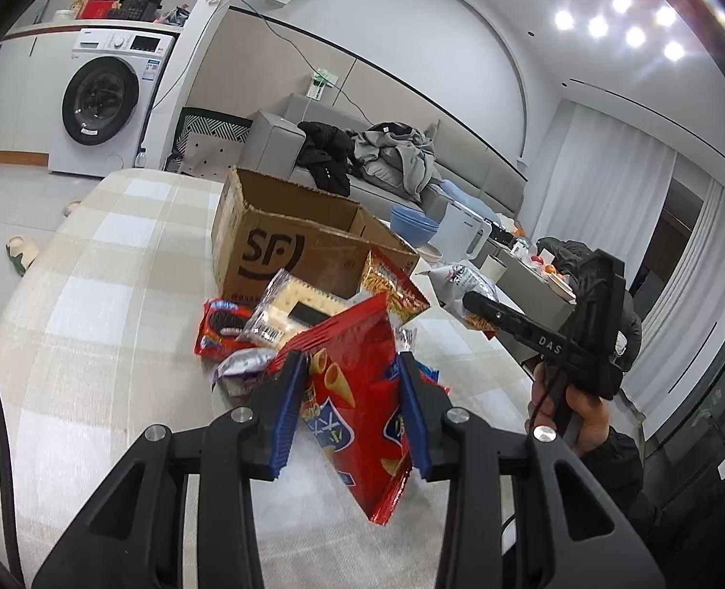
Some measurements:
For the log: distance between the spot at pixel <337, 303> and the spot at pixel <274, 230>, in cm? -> 8.4 centimetres.
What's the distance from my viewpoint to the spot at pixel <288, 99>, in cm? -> 195.8 centimetres.
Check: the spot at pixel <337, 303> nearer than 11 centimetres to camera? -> Nope.
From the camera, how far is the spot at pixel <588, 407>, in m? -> 0.188 metres.
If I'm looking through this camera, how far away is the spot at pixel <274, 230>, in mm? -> 247 millimetres.
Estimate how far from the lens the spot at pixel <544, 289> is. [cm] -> 122.9 centimetres.
